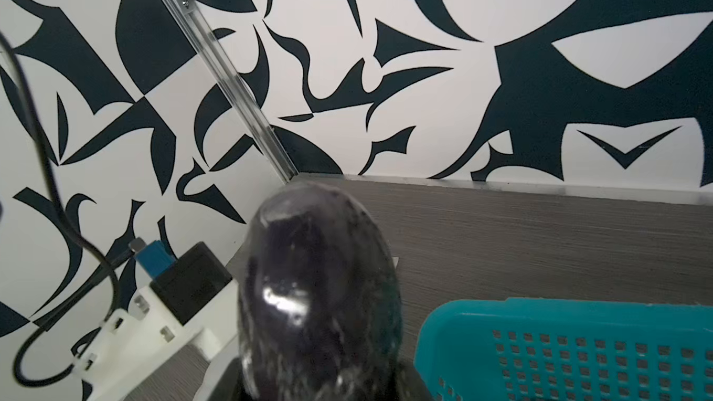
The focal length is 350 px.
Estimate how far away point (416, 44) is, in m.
0.454
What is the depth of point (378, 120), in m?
0.577
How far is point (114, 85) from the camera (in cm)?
56.1
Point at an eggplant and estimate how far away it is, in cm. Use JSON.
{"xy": [302, 363], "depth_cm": 6.7}
